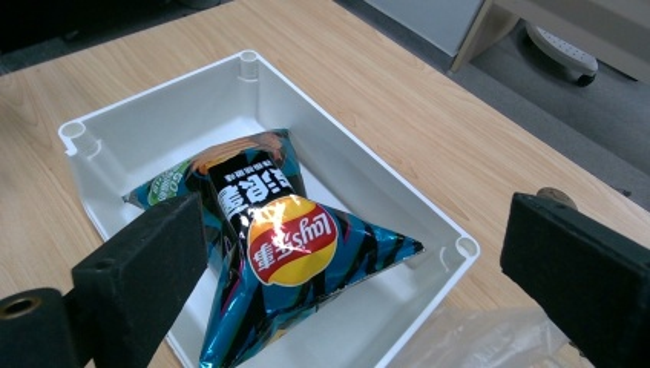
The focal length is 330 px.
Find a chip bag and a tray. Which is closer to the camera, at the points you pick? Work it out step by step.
Chip bag: pixel (305, 249), depth: about 20.7 cm
Tray: pixel (233, 100), depth: about 37.0 cm
Depths: 20.7 < 37.0
Closer: chip bag
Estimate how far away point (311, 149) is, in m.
0.346
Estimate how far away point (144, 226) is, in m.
0.073
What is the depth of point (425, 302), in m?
0.238
